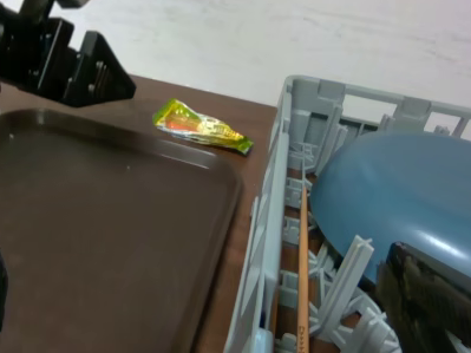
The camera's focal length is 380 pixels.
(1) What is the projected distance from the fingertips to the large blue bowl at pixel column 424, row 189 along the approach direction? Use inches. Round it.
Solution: 6
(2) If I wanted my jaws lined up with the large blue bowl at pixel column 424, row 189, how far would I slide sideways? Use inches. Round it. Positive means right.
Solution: 6
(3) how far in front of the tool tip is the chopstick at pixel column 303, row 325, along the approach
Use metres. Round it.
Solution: 0.10
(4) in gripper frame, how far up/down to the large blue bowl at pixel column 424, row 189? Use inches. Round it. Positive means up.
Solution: -3
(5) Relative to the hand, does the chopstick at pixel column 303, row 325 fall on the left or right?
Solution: right
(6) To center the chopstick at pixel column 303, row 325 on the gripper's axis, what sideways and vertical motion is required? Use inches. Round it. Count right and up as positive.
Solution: [3, -6]
